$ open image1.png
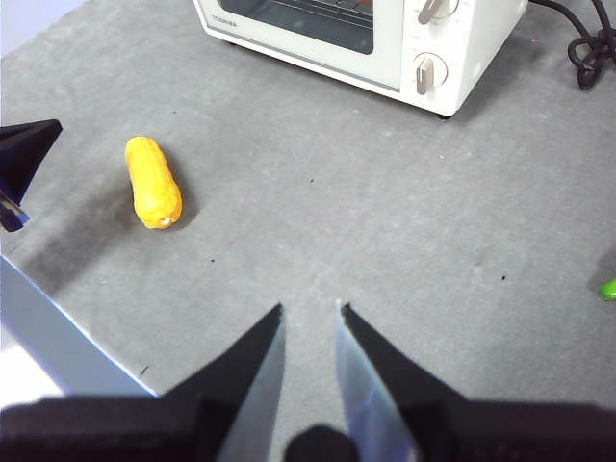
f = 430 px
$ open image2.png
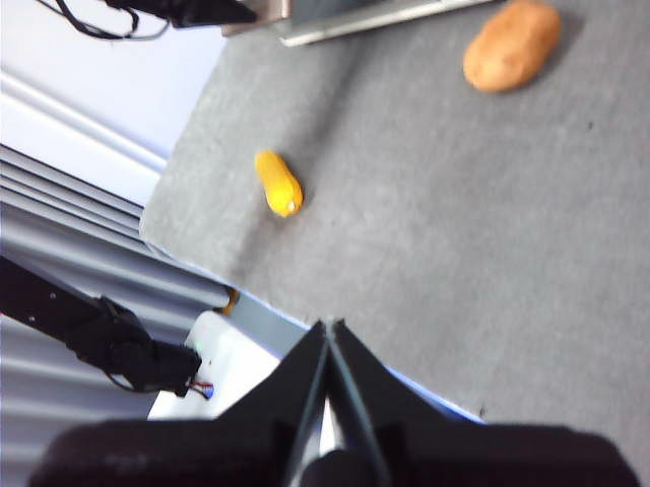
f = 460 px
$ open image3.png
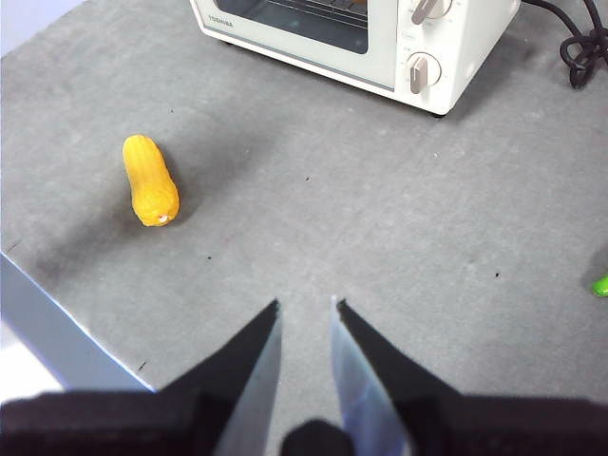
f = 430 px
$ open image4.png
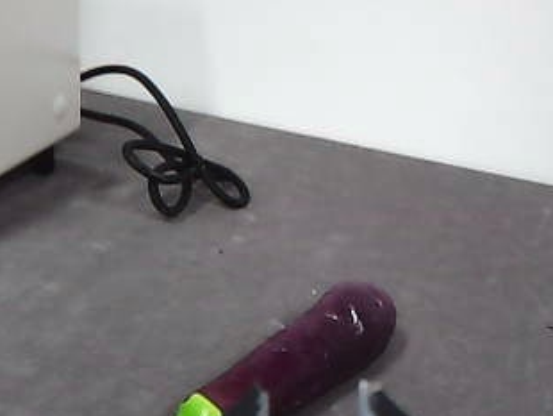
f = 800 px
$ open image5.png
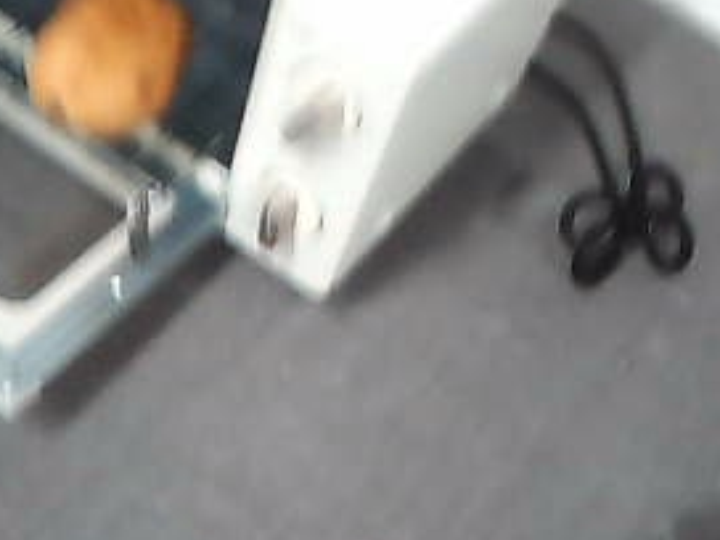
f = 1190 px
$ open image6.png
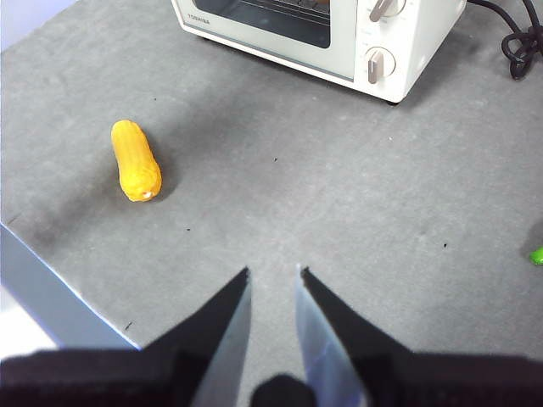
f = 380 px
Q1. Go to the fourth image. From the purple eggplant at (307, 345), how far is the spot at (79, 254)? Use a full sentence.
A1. The distance separating the purple eggplant at (307, 345) and the spot at (79, 254) is roughly 196 millimetres.

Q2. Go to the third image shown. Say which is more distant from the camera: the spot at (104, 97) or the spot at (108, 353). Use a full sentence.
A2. Measured from the camera, the farther of the spot at (104, 97) and the spot at (108, 353) is the spot at (104, 97).

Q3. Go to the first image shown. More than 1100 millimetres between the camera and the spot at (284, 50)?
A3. no

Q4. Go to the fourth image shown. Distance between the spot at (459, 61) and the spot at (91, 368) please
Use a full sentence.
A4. In the real scene, the spot at (459, 61) and the spot at (91, 368) are separated by 472 millimetres, point to point.

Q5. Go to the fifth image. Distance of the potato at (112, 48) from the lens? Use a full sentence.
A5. The potato at (112, 48) lies at roughly 519 millimetres from the camera.

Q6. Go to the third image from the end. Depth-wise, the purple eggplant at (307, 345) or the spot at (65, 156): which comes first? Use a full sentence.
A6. Looking at the purple eggplant at (307, 345) and the spot at (65, 156), the camera sits closer to the purple eggplant at (307, 345).

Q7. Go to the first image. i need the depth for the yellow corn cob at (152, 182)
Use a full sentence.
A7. The photo places the yellow corn cob at (152, 182) at a depth of 445 millimetres.

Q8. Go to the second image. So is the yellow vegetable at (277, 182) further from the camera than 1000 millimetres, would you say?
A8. no

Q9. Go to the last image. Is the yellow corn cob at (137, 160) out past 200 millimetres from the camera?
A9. yes

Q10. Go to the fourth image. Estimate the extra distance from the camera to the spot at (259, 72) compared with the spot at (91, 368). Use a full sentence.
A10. The offset in depth of the spot at (259, 72) relative to the spot at (91, 368) is 389 millimetres.

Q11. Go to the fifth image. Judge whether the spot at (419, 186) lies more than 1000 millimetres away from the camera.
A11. no

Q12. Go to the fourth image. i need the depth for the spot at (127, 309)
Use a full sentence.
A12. Measured from the camera, the spot at (127, 309) is 466 millimetres away.

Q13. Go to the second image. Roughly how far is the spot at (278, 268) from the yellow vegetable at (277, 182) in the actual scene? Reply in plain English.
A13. Straight-line distance, the spot at (278, 268) to the yellow vegetable at (277, 182): 109 millimetres.

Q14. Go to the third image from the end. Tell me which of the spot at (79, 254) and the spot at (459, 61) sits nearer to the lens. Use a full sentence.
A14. Out of the spot at (79, 254) and the spot at (459, 61), closest to the camera is the spot at (79, 254).

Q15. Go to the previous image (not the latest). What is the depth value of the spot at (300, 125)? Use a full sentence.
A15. From where the picture was taken, the spot at (300, 125) is about 503 millimetres away.

